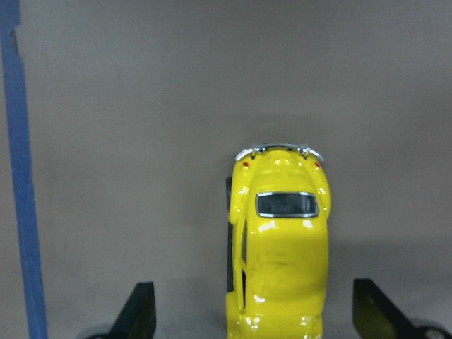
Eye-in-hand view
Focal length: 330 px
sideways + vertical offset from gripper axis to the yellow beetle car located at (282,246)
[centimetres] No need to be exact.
1 centimeter to the right and 3 centimeters up to line up with the yellow beetle car located at (282,246).

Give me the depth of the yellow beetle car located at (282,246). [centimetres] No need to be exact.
About 14 centimeters.

